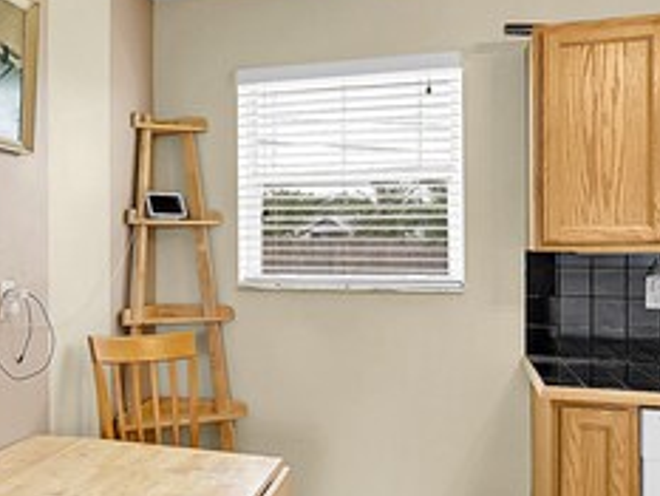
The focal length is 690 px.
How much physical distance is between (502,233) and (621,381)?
0.76 m

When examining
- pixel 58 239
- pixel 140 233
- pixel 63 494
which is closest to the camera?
pixel 63 494

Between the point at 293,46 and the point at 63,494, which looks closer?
the point at 63,494

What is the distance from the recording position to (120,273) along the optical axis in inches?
116

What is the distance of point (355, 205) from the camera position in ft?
10.5

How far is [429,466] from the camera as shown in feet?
10.1

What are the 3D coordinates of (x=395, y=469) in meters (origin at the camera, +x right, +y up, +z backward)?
(0.23, -0.95, -3.11)

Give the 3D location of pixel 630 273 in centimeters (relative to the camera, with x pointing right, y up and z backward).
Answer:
(115, -11, -312)

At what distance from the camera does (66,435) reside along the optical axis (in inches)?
96.3

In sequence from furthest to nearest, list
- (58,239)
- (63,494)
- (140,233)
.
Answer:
(140,233) → (58,239) → (63,494)

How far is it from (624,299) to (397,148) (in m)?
1.09

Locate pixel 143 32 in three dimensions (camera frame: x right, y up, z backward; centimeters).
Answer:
(-91, 101, -316)

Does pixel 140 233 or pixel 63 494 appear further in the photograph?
pixel 140 233

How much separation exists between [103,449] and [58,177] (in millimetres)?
1004

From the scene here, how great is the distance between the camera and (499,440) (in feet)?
10.1

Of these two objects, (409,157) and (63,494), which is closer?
(63,494)

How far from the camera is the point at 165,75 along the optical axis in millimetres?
3280

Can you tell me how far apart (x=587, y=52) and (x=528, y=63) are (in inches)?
11.1

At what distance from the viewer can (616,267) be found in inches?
123

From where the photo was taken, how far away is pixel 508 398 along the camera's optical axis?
3064mm

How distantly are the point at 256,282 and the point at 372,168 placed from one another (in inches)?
28.5

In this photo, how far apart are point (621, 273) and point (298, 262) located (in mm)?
1306

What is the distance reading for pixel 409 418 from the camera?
3111mm
